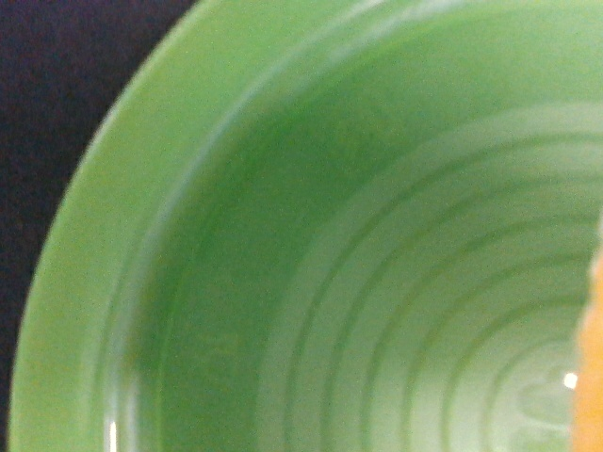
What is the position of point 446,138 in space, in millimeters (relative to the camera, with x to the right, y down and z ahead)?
(26, -16, 103)

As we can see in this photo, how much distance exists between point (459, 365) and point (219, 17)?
72 millimetres

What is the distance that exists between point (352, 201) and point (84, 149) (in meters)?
0.051

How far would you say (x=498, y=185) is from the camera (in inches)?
4.04

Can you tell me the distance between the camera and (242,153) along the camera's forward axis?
4.07 inches

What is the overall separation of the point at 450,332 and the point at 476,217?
0.021 meters

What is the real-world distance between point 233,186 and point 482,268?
0.047 metres

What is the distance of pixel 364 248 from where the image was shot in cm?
10.4

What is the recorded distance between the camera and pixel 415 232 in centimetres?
10.3

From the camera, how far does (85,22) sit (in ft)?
0.350

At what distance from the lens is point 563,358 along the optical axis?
0.337ft

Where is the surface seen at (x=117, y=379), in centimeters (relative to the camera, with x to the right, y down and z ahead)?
(-3.3, 2.7, 10.3)

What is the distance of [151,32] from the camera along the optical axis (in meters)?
0.106

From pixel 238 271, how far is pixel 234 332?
0.011 m

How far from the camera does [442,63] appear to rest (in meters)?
0.103

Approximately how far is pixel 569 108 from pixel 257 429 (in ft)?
0.264

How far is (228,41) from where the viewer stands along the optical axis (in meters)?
0.093

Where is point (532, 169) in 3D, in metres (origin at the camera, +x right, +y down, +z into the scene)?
(0.041, -0.010, 0.102)
